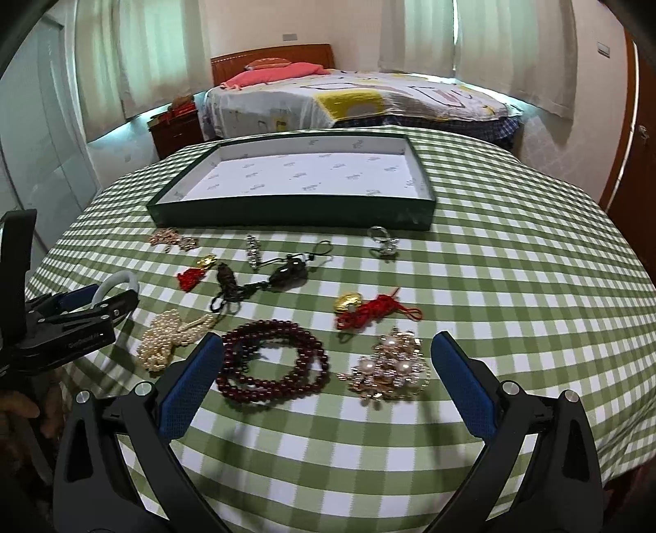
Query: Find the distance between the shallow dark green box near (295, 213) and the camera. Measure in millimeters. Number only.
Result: 236
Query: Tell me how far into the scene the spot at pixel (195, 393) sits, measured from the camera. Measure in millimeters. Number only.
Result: 77
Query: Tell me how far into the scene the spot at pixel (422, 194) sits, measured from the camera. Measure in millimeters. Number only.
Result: 256
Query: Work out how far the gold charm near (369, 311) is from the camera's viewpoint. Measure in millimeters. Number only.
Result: 162
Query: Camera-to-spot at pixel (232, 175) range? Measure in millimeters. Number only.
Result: 355
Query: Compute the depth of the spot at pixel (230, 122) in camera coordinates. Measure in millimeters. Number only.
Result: 1304
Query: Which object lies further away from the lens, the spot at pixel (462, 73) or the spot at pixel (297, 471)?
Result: spot at pixel (462, 73)
